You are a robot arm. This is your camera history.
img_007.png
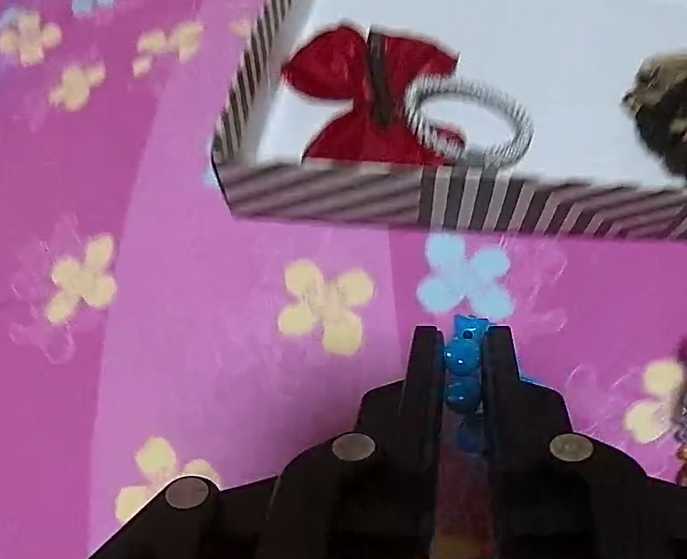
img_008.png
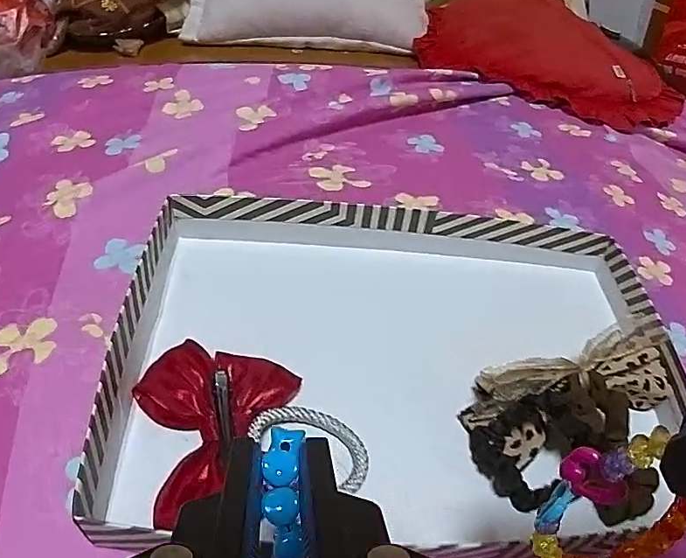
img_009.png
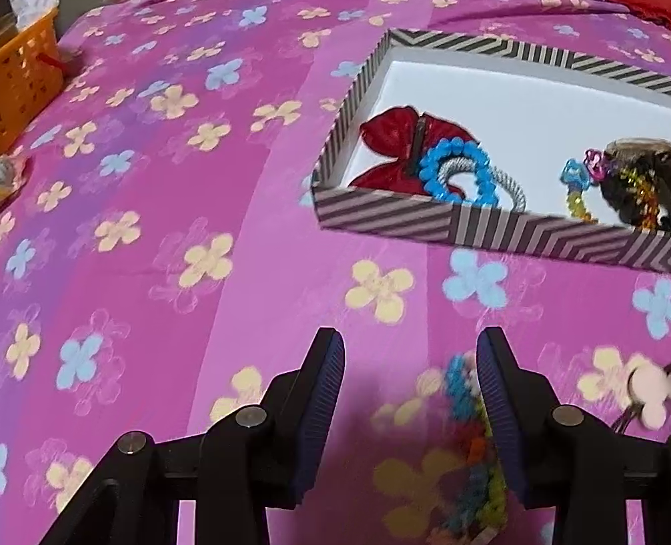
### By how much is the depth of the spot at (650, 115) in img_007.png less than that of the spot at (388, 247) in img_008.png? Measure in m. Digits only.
0.158

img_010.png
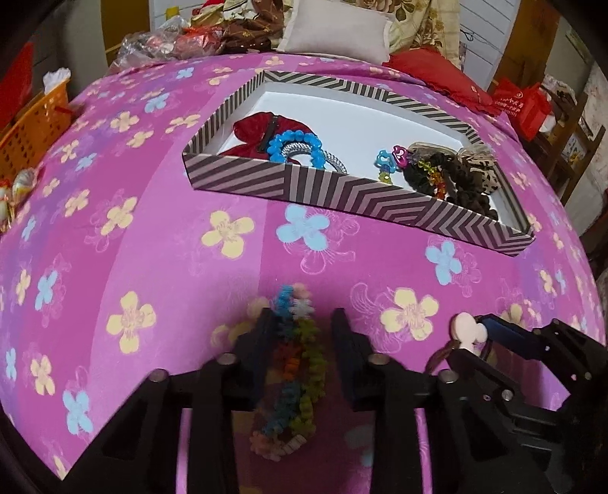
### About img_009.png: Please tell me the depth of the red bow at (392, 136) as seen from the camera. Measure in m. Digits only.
0.270

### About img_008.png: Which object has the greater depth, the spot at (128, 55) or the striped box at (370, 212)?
spot at (128, 55)

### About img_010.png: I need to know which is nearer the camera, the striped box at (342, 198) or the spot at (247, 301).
spot at (247, 301)

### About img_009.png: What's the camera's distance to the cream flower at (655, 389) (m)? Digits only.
0.152

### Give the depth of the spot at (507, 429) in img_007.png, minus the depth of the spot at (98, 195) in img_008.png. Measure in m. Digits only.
-0.284

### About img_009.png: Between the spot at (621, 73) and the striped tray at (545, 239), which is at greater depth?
spot at (621, 73)

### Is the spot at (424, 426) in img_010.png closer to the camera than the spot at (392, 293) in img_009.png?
Yes.

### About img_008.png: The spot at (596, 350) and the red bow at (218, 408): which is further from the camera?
spot at (596, 350)

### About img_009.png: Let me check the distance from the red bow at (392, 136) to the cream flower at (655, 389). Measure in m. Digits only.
0.228

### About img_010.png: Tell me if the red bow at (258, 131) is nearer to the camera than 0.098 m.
No.

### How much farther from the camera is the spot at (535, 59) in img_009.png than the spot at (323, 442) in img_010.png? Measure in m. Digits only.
0.214

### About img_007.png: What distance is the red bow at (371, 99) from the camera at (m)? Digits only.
0.223

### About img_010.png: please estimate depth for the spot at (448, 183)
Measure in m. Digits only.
0.193

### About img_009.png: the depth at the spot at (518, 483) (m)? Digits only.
0.068

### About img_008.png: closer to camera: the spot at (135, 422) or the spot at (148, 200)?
spot at (135, 422)

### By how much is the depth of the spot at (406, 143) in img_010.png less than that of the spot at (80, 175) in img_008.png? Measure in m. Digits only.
0.172

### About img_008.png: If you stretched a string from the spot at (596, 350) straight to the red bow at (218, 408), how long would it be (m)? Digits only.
0.212

